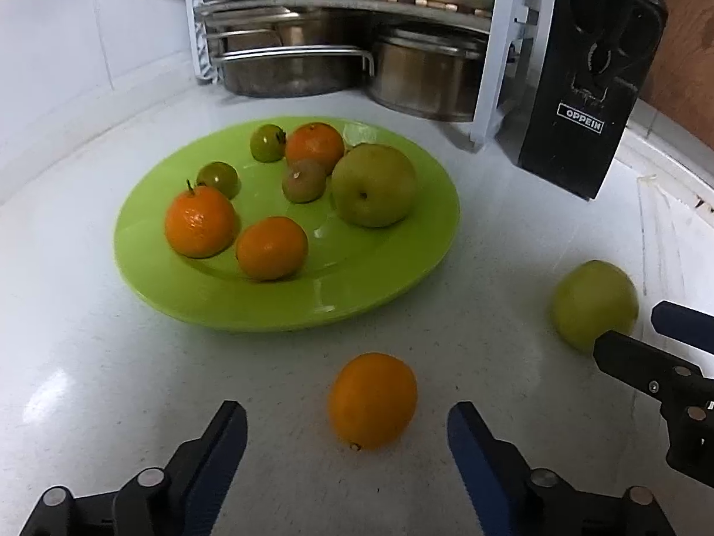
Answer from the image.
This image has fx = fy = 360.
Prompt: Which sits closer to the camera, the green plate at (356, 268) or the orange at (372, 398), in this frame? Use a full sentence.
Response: Of the green plate at (356, 268) and the orange at (372, 398), the lower depth value goes to the orange.

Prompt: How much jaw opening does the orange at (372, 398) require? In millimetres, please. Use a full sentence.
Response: The physical width of the orange at (372, 398) comes out to 31 millimetres.

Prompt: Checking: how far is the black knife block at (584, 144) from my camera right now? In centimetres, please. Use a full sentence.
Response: The distance between the lens and the black knife block at (584, 144) is 23 centimetres.

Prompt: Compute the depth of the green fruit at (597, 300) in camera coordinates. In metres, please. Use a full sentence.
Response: The z-distance from the camera to the green fruit at (597, 300) is 0.14 metres.

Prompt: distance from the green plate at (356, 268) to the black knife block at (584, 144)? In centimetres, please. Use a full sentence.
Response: Measured in 3D, the distance from the green plate at (356, 268) to the black knife block at (584, 144) is 24 centimetres.

